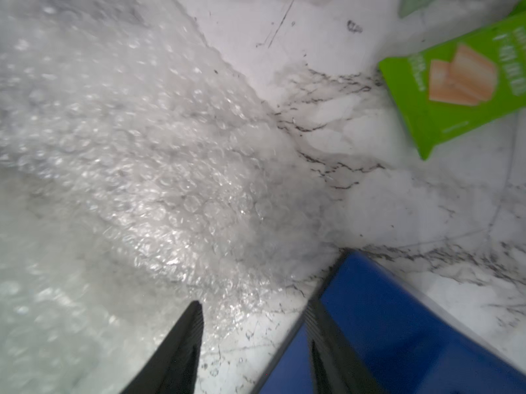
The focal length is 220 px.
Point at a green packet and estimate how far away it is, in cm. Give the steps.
Pixel: (470, 78)
Opposite edges: (465, 35), (500, 116)
Span in the image = √((500 - 465)² + (116 - 35)²) = 88 px
True span ≈ 4.3 cm
Distance = focal length × true span / span in the image = 220 × 4.3 / 88 = 10.8 cm
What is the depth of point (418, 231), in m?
0.136
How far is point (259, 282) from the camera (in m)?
0.137
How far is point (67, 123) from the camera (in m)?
0.127
